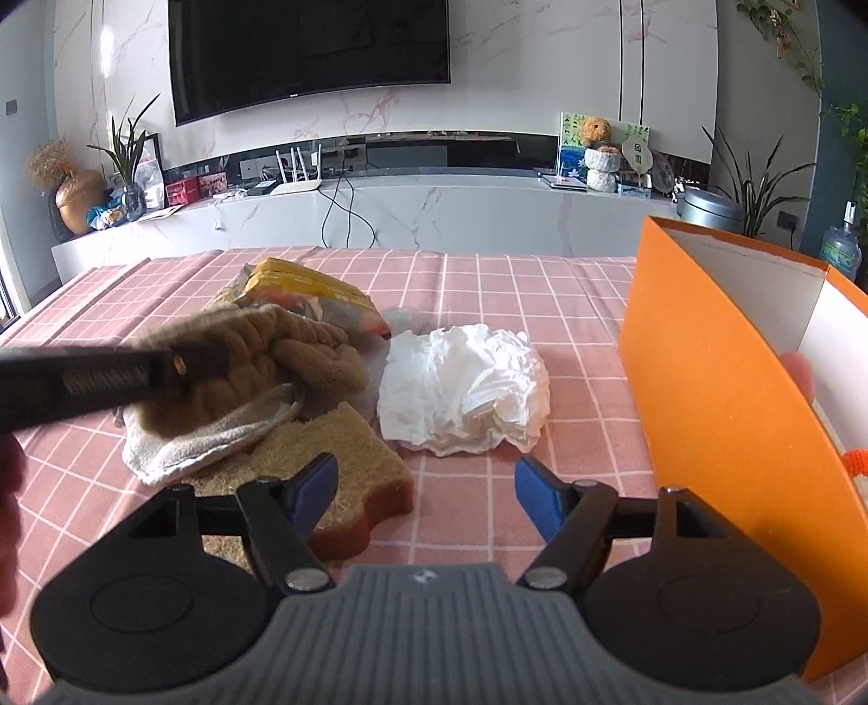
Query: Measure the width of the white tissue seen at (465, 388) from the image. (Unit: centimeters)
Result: 10.6cm
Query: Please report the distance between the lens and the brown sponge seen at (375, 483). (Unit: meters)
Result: 0.187m
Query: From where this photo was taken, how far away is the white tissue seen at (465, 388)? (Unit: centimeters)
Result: 24.2cm
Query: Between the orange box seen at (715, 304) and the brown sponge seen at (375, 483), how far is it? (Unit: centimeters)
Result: 18.4cm
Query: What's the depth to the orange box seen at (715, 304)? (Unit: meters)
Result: 0.155m
